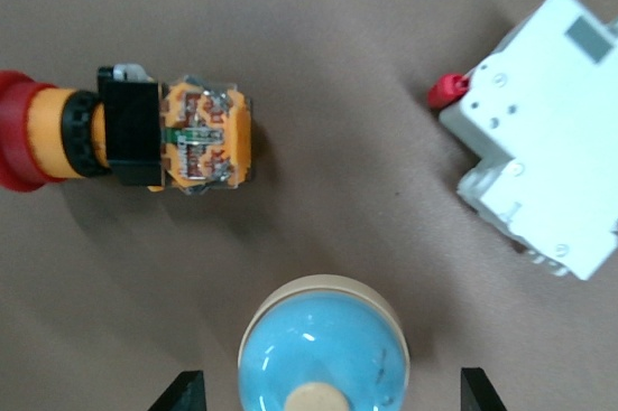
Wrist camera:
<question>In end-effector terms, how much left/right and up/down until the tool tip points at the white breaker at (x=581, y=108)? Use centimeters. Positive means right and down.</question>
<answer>(8, -10)</answer>
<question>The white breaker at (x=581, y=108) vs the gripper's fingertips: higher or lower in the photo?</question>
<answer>higher</answer>
